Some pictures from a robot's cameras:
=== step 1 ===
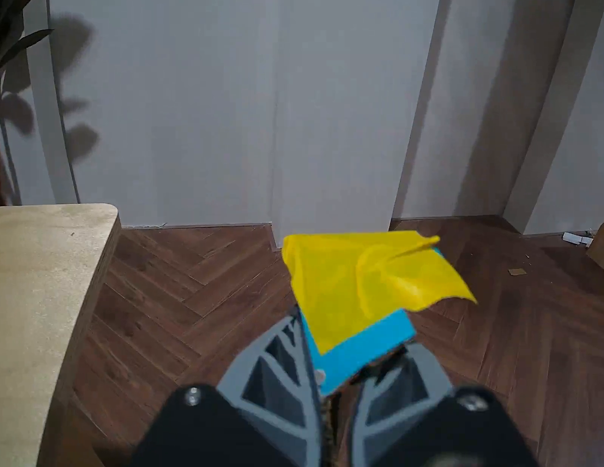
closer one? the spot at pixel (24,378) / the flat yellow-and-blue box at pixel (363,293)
the flat yellow-and-blue box at pixel (363,293)

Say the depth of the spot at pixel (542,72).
~1503 mm

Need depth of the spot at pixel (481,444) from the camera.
~63 mm

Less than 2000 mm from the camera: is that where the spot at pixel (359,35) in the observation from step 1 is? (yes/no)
yes

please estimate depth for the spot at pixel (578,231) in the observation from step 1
~1869 mm

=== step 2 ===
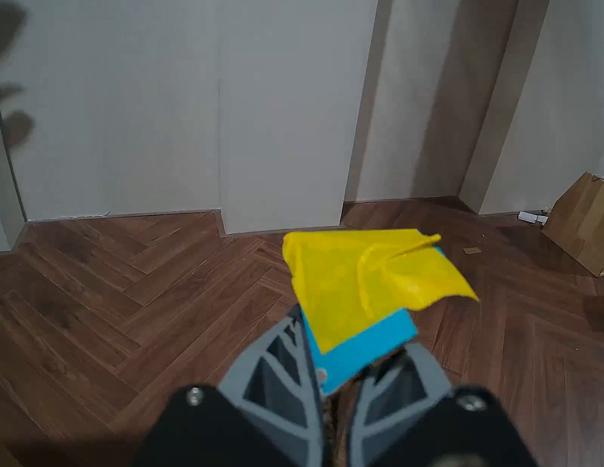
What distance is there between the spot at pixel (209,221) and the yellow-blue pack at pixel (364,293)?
~1506 mm

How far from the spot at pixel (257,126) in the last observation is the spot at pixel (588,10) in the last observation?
~1570 mm

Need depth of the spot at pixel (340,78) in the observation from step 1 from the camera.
~1203 mm

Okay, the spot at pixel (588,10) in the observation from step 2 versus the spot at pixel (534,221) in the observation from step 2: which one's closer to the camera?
the spot at pixel (588,10) in the observation from step 2

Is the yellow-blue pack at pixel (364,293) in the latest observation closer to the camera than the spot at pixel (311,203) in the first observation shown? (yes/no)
yes

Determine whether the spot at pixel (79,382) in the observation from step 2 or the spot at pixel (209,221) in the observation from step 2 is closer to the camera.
the spot at pixel (79,382) in the observation from step 2

